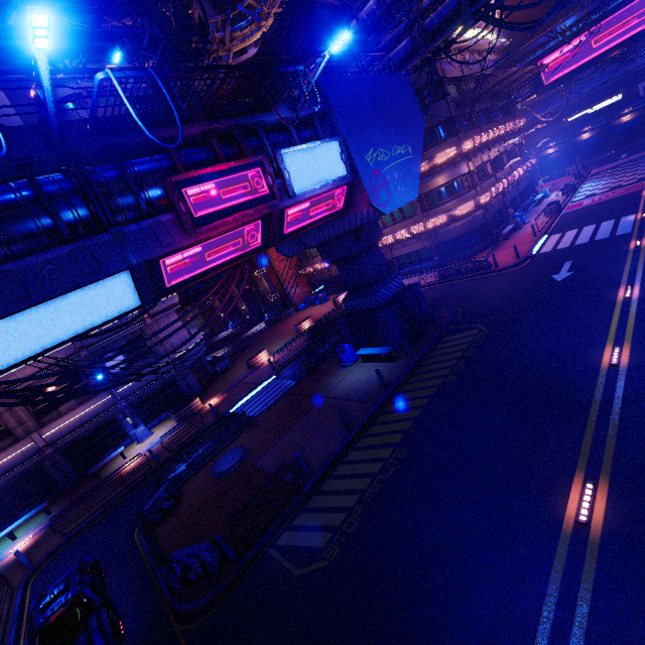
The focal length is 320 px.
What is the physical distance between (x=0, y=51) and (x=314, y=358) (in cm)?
2553

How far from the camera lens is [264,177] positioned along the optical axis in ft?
35.7

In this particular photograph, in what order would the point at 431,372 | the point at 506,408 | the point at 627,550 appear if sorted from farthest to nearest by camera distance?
the point at 431,372 → the point at 506,408 → the point at 627,550

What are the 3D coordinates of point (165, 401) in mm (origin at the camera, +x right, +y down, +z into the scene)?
(-13432, 6781, 27641)

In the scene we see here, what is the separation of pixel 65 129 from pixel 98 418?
2255cm

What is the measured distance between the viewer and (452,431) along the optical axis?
1147 centimetres

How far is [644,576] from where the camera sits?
600 cm

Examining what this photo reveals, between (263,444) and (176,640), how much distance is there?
25.3 ft

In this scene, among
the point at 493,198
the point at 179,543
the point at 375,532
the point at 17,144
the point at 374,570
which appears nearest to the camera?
the point at 17,144

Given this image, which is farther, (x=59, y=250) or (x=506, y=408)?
(x=506, y=408)

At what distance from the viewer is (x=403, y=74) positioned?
1722cm

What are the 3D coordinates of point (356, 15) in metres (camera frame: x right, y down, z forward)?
(1.98, -17.96, 18.88)

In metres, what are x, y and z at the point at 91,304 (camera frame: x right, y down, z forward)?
(-5.95, -0.45, 8.30)

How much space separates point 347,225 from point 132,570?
17.5 metres

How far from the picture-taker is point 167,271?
31.3 feet

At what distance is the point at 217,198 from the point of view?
9773 millimetres

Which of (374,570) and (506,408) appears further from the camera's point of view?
(506,408)

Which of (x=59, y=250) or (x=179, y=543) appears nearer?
(x=59, y=250)

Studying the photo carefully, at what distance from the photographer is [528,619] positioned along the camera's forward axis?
6.19 meters

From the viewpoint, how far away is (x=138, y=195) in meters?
8.75

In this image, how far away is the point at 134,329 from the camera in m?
25.9

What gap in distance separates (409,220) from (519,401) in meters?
23.4

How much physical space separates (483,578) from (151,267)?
1117 cm
